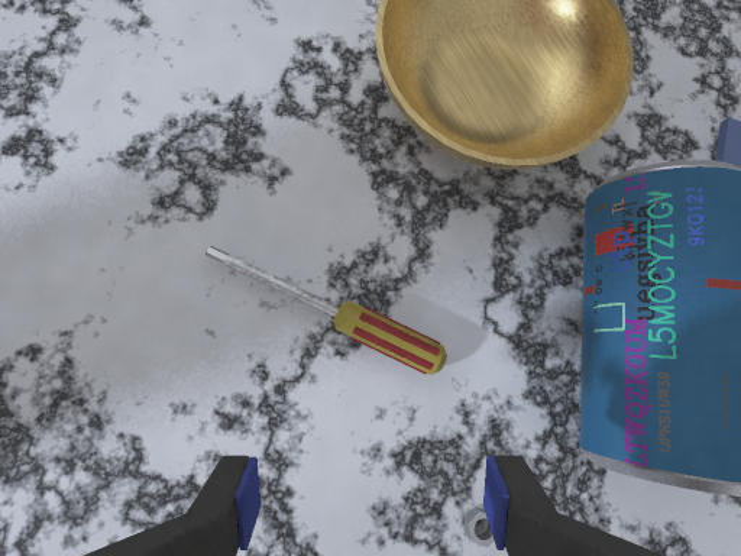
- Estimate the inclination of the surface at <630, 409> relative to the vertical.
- 29 degrees.
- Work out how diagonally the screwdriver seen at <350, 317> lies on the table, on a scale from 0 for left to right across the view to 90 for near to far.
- 25 degrees.
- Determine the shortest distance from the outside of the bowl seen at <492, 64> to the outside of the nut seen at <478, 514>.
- 15.2 centimeters.
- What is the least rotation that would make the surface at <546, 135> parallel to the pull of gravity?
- 52 degrees.
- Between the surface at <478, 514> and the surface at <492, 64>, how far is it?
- 22.5 centimeters.
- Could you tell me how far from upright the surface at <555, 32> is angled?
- 48 degrees.
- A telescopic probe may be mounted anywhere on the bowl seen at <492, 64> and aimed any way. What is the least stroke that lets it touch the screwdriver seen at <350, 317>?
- 7.9 centimeters.
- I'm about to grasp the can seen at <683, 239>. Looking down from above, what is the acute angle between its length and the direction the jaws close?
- 83 degrees.
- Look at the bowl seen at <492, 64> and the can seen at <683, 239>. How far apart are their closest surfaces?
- 1.7 centimeters.
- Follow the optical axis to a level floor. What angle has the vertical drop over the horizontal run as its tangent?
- 78 degrees.
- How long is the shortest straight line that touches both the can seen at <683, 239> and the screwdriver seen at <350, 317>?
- 5.9 centimeters.
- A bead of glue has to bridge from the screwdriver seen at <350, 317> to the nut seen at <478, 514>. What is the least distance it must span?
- 6.2 centimeters.
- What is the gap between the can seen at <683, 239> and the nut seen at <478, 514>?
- 4.7 centimeters.
